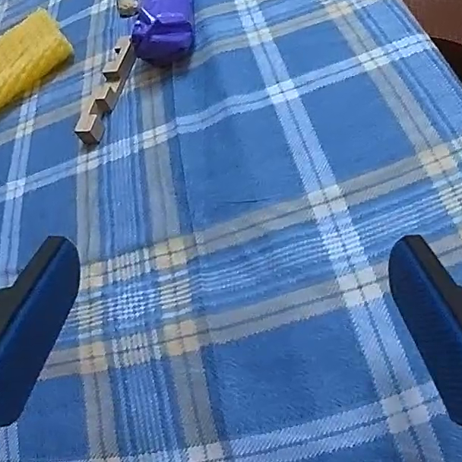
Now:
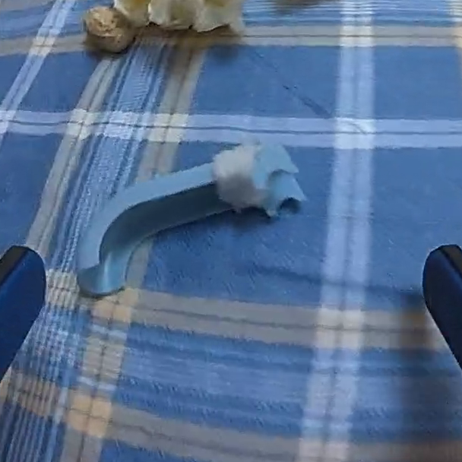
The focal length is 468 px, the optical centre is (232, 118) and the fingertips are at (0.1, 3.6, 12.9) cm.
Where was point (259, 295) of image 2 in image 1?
out of view
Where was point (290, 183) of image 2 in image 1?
out of view
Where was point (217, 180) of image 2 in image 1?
out of view
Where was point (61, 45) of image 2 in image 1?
out of view
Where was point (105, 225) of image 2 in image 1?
out of view
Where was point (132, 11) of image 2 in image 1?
out of view
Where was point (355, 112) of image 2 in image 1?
[17, 176]
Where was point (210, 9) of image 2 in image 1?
out of view
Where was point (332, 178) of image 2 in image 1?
[3, 219]
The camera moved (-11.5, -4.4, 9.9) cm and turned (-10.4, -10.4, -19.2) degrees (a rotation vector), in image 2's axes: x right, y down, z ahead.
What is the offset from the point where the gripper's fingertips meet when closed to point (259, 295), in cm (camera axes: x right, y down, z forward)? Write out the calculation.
Match in image 1: out of view, so can't triangulate
Depth by eye ≈ 12.8 cm
Right of the camera ≈ 0.8 cm
Down from the camera ≈ 5.1 cm
Offset = (right, down, depth) − fingertips = (0.8, 5.1, 12.8) − (0.1, 3.6, 12.9) = (0.7, 1.5, -0.1) cm
Between the fingers? maybe
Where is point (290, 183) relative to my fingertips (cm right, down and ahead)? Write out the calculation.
Match in image 1: out of view, so can't triangulate
Depth by eye ≈ 14.2 cm
Right of the camera = (x − centre x) × depth / focal length = (290 − 232) × 14.2 / 468 = 1.8 cm
Down from the camera = (y − centre y) × depth / focal length = (183 − 118) × 14.2 / 468 = 2.0 cm
Offset = (right, down, depth) − fingertips = (1.8, 2.0, 14.2) − (0.1, 3.6, 12.9) = (1.7, -1.6, 1.3) cm
Between the fingers? no
